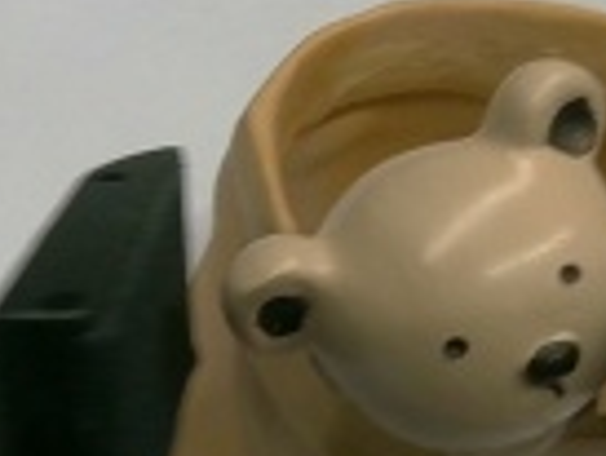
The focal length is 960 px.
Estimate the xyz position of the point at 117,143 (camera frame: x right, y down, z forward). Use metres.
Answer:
(-0.040, -0.018, 0.210)

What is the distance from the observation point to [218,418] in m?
0.118

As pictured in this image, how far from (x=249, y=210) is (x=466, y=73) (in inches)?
1.96

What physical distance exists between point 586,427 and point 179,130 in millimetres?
144

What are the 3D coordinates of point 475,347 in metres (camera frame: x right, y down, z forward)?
(0.012, 0.008, 0.066)

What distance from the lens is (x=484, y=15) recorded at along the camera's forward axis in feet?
0.413

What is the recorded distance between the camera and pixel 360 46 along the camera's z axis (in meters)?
0.119

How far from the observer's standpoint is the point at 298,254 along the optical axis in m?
0.070

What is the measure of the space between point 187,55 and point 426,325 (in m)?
0.175

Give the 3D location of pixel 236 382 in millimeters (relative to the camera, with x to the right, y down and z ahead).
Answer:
(-7, 18, 109)

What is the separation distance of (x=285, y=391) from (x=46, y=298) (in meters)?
0.027

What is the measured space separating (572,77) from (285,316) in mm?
28

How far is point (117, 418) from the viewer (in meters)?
0.077

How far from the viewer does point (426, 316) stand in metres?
0.067

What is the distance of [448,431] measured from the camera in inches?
2.81

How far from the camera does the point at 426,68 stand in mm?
131

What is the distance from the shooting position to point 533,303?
0.218 feet
